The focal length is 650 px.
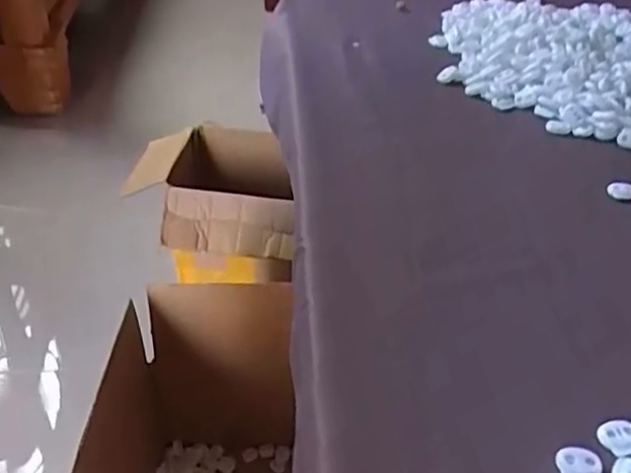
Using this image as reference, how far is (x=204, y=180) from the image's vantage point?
119.6 centimetres

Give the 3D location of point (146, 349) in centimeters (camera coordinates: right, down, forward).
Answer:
(-21.1, 14.2, 82.2)

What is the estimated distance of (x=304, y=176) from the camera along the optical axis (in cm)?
51.9

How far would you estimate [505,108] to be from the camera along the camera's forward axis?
0.653 meters

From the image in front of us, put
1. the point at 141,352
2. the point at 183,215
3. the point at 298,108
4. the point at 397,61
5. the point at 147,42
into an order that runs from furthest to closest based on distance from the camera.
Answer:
1. the point at 147,42
2. the point at 183,215
3. the point at 141,352
4. the point at 397,61
5. the point at 298,108

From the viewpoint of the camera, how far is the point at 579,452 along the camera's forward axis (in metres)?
0.339

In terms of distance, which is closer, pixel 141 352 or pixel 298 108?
pixel 298 108

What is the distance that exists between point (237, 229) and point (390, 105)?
490 millimetres

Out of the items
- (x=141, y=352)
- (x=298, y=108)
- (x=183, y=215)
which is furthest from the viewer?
(x=183, y=215)

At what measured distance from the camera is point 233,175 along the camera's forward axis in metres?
1.212

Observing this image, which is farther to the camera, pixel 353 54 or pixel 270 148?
pixel 270 148

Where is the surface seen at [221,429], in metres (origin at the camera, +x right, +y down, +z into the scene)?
(-0.134, 0.276, 0.936)

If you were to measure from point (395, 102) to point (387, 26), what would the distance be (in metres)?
0.203

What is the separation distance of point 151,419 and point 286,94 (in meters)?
0.490

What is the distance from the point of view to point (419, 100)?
2.194ft

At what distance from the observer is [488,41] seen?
2.393 feet

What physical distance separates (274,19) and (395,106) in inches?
11.09

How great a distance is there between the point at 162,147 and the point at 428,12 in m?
0.605

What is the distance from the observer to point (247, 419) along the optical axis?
93.3cm

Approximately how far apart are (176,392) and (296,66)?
1.501ft

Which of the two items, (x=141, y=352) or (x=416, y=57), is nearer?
(x=416, y=57)

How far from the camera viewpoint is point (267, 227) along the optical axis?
1.072 m

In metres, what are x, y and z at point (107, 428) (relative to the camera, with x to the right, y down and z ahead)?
(-0.279, 0.259, 0.885)
